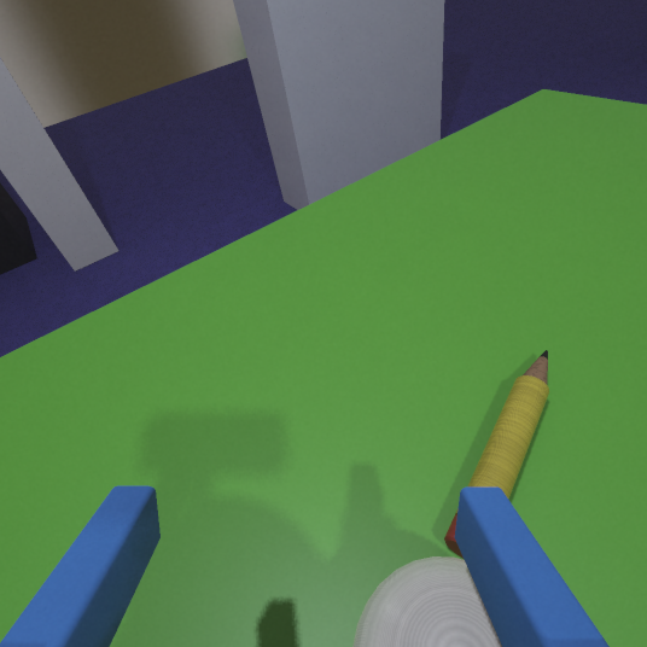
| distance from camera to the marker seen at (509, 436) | 204 mm |
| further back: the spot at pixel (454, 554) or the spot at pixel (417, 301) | the spot at pixel (417, 301) |
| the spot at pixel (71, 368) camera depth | 320 mm |
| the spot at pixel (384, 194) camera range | 431 mm |
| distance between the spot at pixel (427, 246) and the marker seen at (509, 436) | 194 mm |
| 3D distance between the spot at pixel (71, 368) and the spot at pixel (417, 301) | 271 mm |
